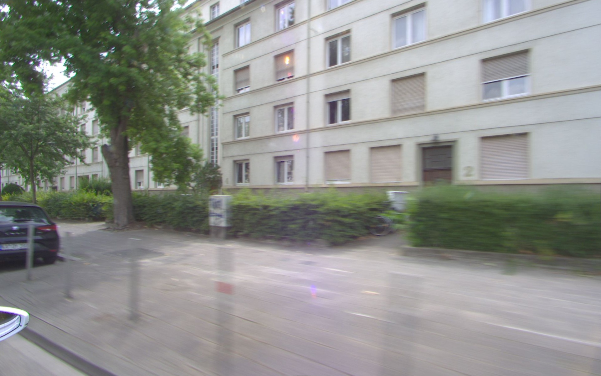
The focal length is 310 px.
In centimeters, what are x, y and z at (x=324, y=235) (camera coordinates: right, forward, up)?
(60, 797, -104)

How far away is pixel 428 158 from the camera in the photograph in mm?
13993

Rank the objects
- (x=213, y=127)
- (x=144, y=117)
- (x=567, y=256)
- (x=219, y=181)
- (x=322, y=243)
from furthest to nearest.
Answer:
(x=213, y=127) → (x=219, y=181) → (x=144, y=117) → (x=322, y=243) → (x=567, y=256)

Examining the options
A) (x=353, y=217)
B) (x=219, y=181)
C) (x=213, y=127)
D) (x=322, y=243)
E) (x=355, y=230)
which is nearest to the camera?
(x=322, y=243)

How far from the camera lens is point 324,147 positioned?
1674 centimetres

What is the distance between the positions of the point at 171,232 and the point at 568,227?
37.3ft

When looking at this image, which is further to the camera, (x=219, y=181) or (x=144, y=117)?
(x=219, y=181)

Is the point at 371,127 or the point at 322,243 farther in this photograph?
the point at 371,127

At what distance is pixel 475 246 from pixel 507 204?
39.3 inches

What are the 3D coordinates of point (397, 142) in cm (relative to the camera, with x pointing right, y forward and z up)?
(452, 1434, 231)

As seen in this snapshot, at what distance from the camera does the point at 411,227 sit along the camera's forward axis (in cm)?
682

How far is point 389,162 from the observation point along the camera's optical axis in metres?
14.8

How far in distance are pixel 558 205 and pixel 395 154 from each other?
9.10 m

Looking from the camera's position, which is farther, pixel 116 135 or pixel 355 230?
pixel 116 135

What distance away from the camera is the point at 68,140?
66.7ft

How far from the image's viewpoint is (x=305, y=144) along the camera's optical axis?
689 inches

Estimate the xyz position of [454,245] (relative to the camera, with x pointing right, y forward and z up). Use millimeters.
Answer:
(3233, 6485, -1056)

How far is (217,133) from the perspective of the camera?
23363 mm

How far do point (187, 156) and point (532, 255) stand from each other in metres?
13.5

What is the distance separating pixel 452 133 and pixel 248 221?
9268 millimetres

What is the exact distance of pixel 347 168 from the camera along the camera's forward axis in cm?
1609

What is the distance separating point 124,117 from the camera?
12075 millimetres

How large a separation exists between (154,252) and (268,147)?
484 inches
